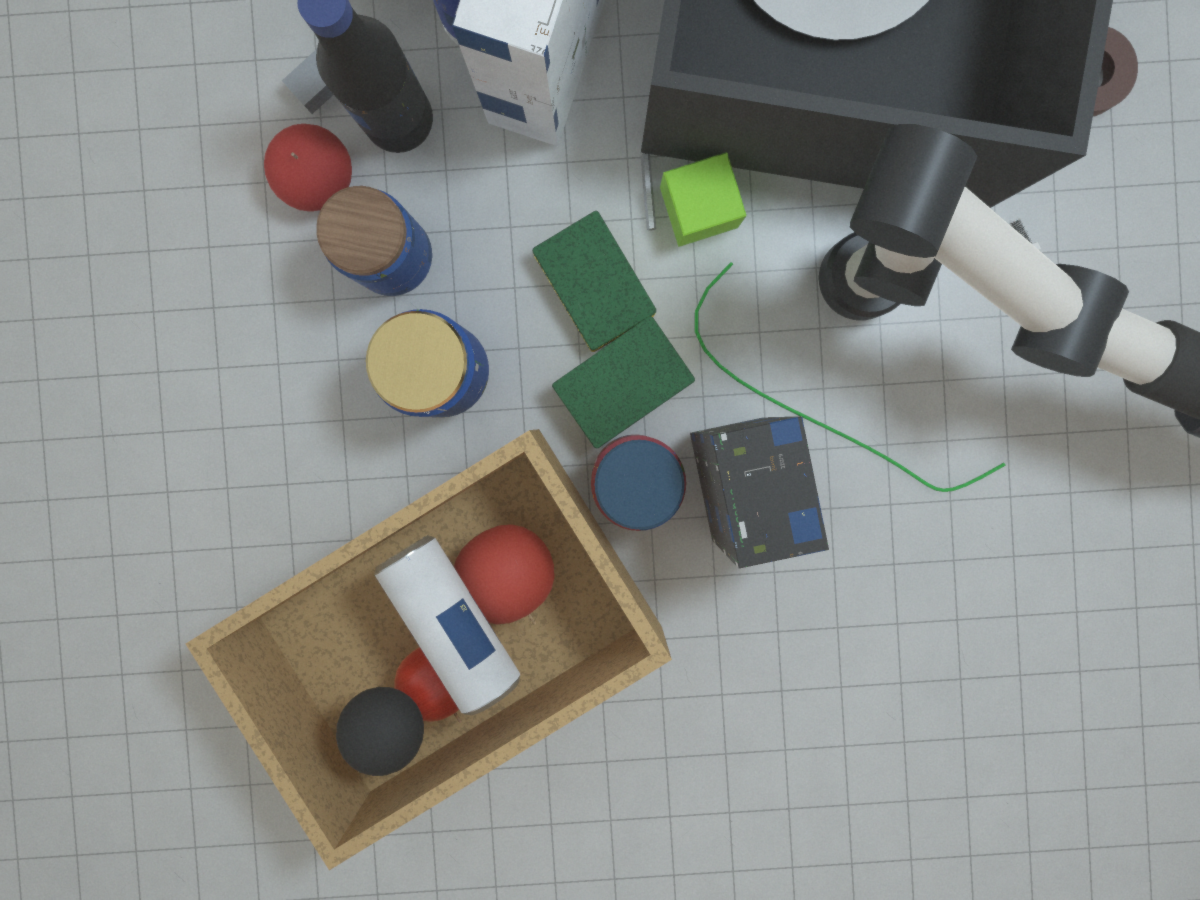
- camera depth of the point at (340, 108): 84.4 cm
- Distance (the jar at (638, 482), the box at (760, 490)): 10.2 cm
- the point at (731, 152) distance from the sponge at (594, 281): 15.1 cm
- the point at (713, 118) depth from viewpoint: 72.5 cm
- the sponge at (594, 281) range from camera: 82.0 cm
